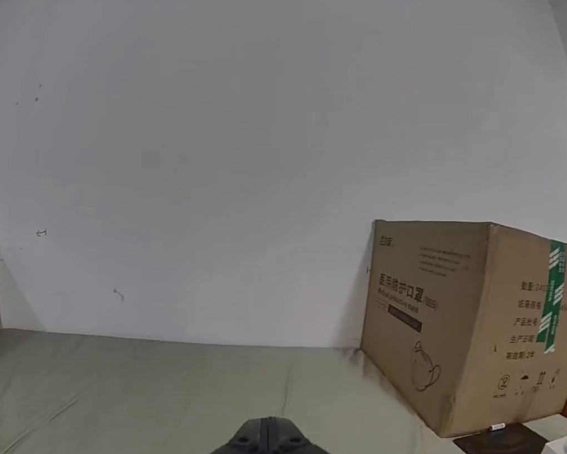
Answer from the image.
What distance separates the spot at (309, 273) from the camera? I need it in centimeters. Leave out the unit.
112.4
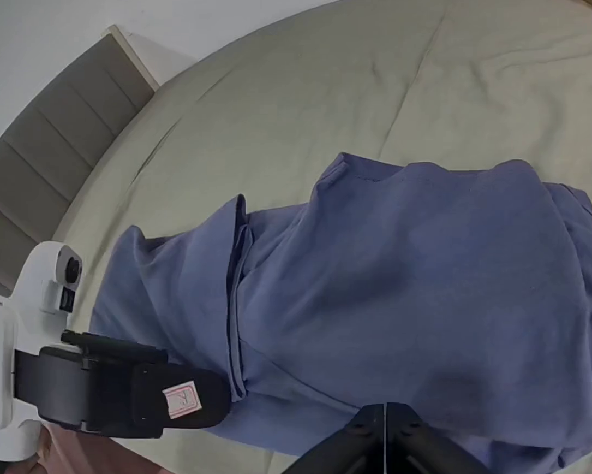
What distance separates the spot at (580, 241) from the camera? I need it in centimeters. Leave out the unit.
11.6
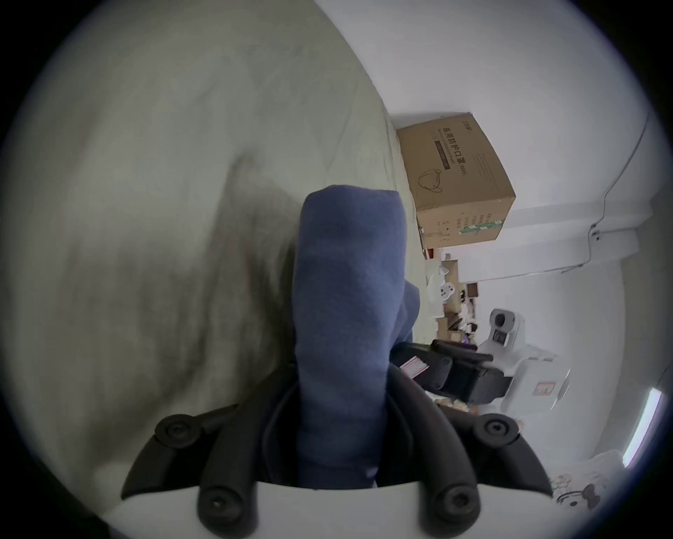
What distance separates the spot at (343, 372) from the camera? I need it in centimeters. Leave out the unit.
6.9
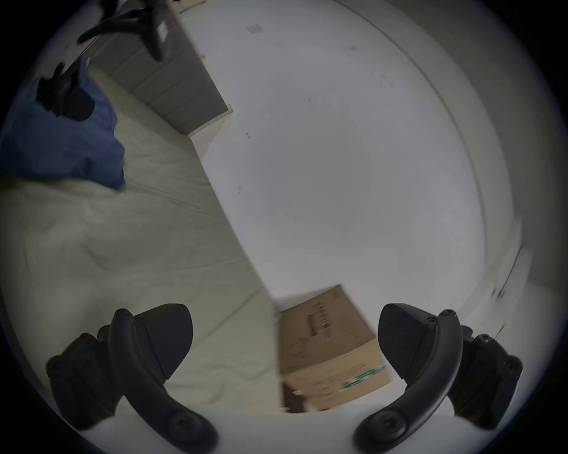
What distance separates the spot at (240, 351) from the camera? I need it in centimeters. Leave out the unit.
44.4
